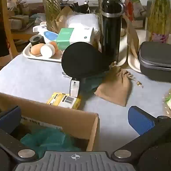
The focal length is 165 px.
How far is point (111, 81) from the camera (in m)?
0.499
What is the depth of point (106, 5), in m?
0.458
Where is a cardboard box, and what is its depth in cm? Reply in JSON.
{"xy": [42, 112], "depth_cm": 28.6}
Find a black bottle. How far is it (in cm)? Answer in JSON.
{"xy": [110, 29], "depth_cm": 50.5}
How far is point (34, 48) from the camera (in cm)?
65.2
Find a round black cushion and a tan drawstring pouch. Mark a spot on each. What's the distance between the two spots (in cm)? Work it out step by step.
Round black cushion: pixel (82, 60), depth ~ 46.6 cm
Tan drawstring pouch: pixel (116, 87), depth ~ 48.4 cm
Offset across the image ~ 13.2 cm
Depth offset = 48.4 - 46.6 = 1.8 cm
Straight-line distance = sqrt(offset across the image**2 + depth offset**2) = sqrt(13.2**2 + 1.8**2) = 13.3 cm
